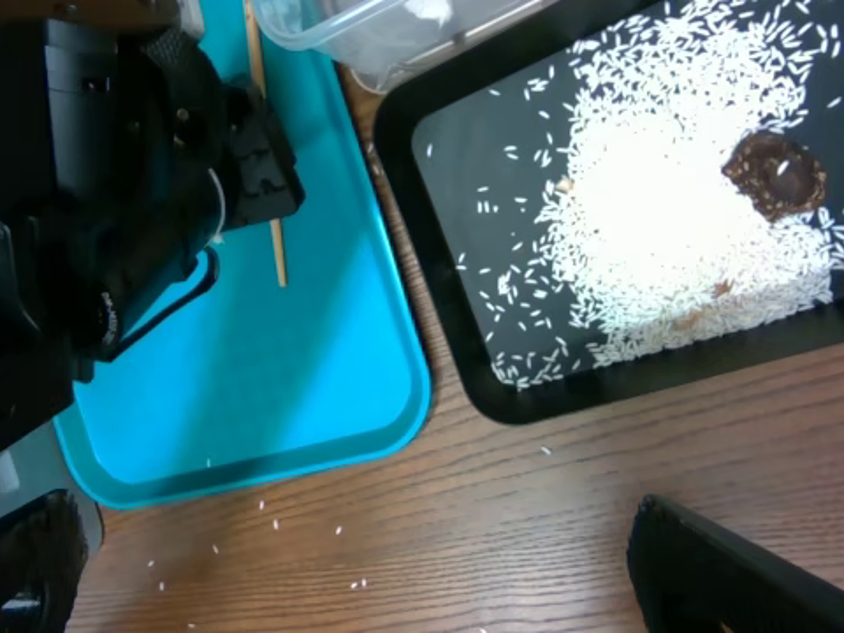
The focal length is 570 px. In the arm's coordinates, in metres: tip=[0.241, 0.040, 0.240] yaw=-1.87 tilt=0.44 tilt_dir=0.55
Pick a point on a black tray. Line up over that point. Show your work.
Black tray: at (442, 111)
Spot straight below the gripper: (500, 319)
Offset right in the image ≈ -0.037 m
Offset up in the image ≈ 0.116 m
Image right, in the arm's axes = (cos(yaw), sin(yaw)) = (cos(-1.87), sin(-1.87)) = (-0.295, -0.956)
Image up, in the arm's axes = (-sin(yaw), cos(yaw)) = (0.956, -0.295)
Move = offset right * image right + offset up * image up = -0.037 * (-0.295, -0.956) + 0.116 * (0.956, -0.295) = (0.122, 0.001) m
New position = tip + move = (0.241, 0.040) + (0.122, 0.001) = (0.363, 0.041) m
Distance to move = sqrt(0.122^2 + 0.001^2) = 0.122 m
Lined up before the move (within 0.02 m)? 0.122 >= 0.02, so no
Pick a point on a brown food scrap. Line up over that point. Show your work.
Brown food scrap: at (774, 169)
Spot straight below the gripper: (500, 319)
Offset right in the image ≈ 0.120 m
Offset up in the image ≈ 0.079 m
Image right, in the arm's axes = (cos(yaw), sin(yaw)) = (cos(-1.87), sin(-1.87)) = (-0.295, -0.956)
Image up, in the arm's axes = (-sin(yaw), cos(yaw)) = (0.956, -0.295)
Move = offset right * image right + offset up * image up = 0.120 * (-0.295, -0.956) + 0.079 * (0.956, -0.295) = (0.040, -0.138) m
New position = tip + move = (0.241, 0.040) + (0.040, -0.138) = (0.281, -0.098) m
Distance to move = sqrt(0.040^2 + (-0.138)^2) = 0.144 m
Lined up before the move (within 0.02 m)? 0.144 >= 0.02, so no
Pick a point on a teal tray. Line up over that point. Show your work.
Teal tray: at (271, 389)
Spot straight below the gripper: (500, 319)
Offset right in the image ≈ -0.149 m
Offset up in the image ≈ -0.056 m
Image right, in the arm's axes = (cos(yaw), sin(yaw)) = (cos(-1.87), sin(-1.87)) = (-0.295, -0.956)
Image up, in the arm's axes = (-sin(yaw), cos(yaw)) = (0.956, -0.295)
Move = offset right * image right + offset up * image up = -0.149 * (-0.295, -0.956) + (-0.056) * (0.956, -0.295) = (-0.010, 0.159) m
New position = tip + move = (0.241, 0.040) + (-0.010, 0.159) = (0.231, 0.199) m
Distance to move = sqrt((-0.010)^2 + 0.159^2) = 0.159 m
Lined up before the move (within 0.02 m)? 0.159 >= 0.02, so no
